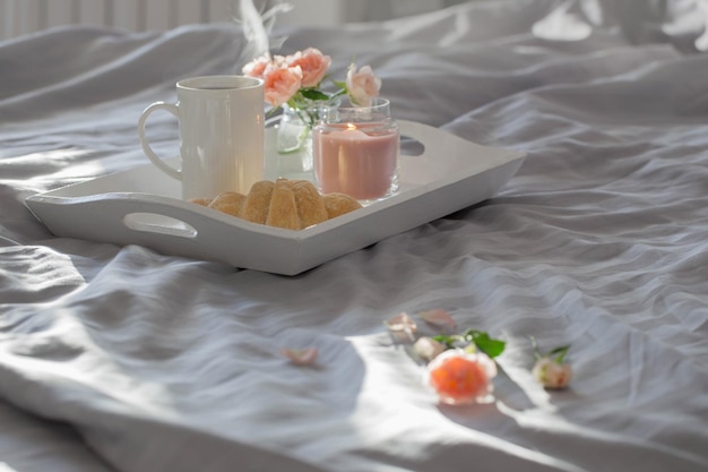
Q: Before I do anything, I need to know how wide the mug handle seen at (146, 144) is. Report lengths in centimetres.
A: ~4.1 cm
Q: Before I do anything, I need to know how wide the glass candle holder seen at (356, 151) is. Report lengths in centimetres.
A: ~8.1 cm
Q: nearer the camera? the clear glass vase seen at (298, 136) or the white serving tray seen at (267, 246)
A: the white serving tray
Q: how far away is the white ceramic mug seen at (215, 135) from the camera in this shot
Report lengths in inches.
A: ~60.1 in
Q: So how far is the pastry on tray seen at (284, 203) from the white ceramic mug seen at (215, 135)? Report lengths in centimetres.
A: ~14.3 cm
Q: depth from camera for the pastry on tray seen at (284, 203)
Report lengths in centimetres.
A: ~141.8 cm
